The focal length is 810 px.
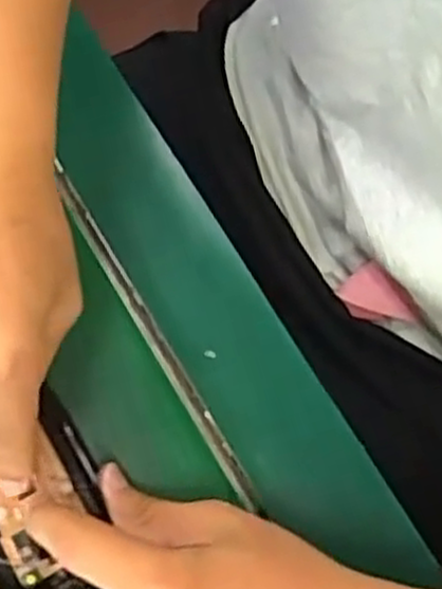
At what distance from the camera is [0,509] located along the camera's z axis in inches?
13.30

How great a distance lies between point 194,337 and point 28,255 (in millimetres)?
112

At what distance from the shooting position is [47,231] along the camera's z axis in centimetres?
29.4

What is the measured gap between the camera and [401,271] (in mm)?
466

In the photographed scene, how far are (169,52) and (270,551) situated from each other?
0.43 metres

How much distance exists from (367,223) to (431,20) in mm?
140

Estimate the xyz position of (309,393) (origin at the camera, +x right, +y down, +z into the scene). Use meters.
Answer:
(0.038, 0.043, 0.379)

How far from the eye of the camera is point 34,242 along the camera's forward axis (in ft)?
0.94

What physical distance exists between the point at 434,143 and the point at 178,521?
0.23 meters

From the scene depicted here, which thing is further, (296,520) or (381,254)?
(381,254)

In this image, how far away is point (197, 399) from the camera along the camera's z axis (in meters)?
0.37

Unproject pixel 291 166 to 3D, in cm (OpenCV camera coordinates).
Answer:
(4.6, -8.7, 54.5)

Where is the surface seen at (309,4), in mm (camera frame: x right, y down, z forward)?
(46, -152, 417)

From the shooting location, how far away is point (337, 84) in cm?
46.3

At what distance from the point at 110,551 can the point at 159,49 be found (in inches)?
17.27

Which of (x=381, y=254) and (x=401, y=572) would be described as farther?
(x=381, y=254)

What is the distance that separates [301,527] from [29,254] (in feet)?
0.56

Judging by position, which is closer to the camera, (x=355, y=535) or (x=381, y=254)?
(x=355, y=535)

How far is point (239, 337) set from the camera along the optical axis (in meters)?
0.38

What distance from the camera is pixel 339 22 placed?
0.42 meters

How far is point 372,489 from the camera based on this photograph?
370 mm
